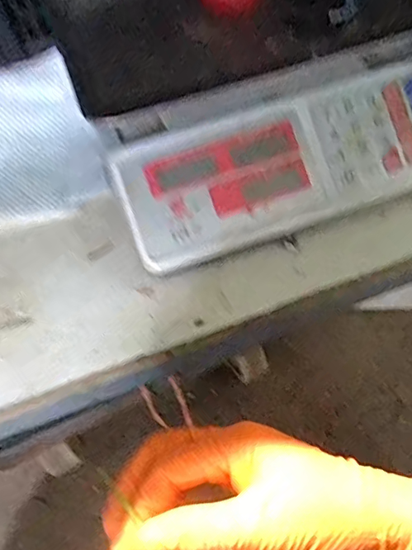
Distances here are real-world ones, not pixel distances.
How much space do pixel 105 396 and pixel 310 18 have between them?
382 mm

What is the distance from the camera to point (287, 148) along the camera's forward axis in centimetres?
43.8

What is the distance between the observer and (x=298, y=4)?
445mm

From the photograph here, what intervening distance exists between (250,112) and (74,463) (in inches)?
21.75

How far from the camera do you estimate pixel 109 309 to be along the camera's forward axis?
0.431 m

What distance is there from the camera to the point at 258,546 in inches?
8.06

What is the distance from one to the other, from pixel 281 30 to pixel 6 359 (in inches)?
15.03

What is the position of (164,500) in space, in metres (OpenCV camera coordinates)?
(-0.020, 0.108, 0.227)

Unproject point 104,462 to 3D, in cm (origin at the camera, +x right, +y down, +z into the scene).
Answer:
(-17.1, 31.7, 80.3)

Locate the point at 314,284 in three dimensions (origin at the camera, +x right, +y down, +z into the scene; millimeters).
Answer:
(97, 9, 432)

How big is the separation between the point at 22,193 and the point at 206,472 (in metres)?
0.399

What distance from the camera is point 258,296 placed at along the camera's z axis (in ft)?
1.413

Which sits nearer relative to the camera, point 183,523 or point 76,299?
point 183,523

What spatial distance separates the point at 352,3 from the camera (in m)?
0.439

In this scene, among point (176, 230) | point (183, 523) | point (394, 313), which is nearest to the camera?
point (183, 523)

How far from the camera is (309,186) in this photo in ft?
1.427

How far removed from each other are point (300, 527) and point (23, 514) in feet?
2.221

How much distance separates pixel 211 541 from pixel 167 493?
3.3 cm

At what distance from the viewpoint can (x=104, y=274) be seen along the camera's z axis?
45.4 cm

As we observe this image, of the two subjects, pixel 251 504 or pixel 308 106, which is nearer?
pixel 251 504

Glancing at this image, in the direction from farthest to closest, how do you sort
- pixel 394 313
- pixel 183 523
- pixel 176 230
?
pixel 394 313 → pixel 176 230 → pixel 183 523

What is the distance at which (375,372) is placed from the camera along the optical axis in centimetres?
81.6
